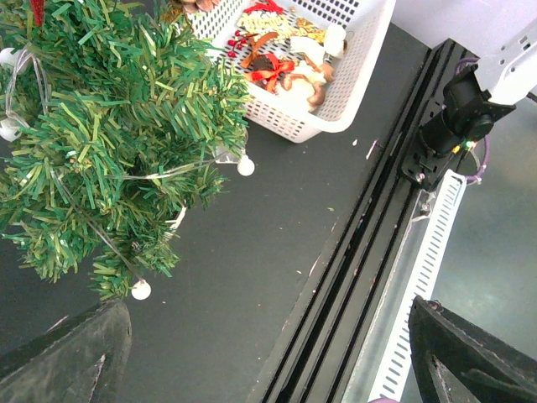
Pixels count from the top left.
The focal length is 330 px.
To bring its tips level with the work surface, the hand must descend 31 cm.
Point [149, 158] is 20 cm above the work surface.
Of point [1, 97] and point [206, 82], point [206, 82] is higher.
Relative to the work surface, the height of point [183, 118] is 25 cm.
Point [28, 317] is 0 cm above the work surface.
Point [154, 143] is 20 cm above the work surface.
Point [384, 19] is 10 cm above the work surface.
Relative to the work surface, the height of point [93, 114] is 24 cm.
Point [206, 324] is 0 cm above the work surface.
